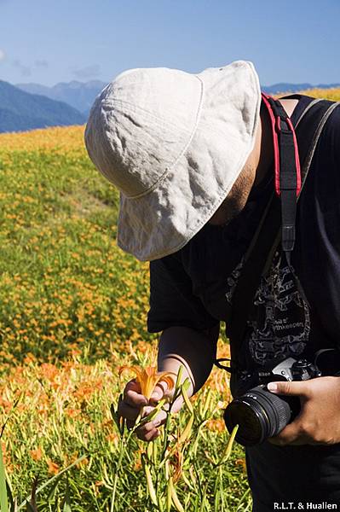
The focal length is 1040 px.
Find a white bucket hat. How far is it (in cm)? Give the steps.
Pixel: (172, 149)
Opposite edges: (124, 250), (211, 69)
Size in the image = sqrt((211 - 124)**2 + (250 - 69)**2) = 201 px
Physical size ~ 29.0 cm
Depth = focal length * physical size / size in the image = 1040 * 29.0 / 201 = 150.0 cm
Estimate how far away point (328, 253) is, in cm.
151.8
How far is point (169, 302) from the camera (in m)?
1.82
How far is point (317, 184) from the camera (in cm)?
152.9
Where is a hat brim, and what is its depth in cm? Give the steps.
Pixel: (198, 167)
Opposite edges: (140, 259), (256, 73)
Size in the image = sqrt((256 - 140)**2 + (259 - 73)**2) = 219 px
Physical size ~ 32.0 cm
Depth = focal length * physical size / size in the image = 1040 * 32.0 / 219 = 152.0 cm
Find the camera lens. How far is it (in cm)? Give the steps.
Pixel: (257, 416)
Opposite edges: (227, 426), (290, 404)
Size in the image = sqrt((290 - 227)**2 + (426 - 404)**2) = 67 px
Physical size ~ 9.5 cm
Depth = focal length * physical size / size in the image = 1040 * 9.5 / 67 = 147.5 cm
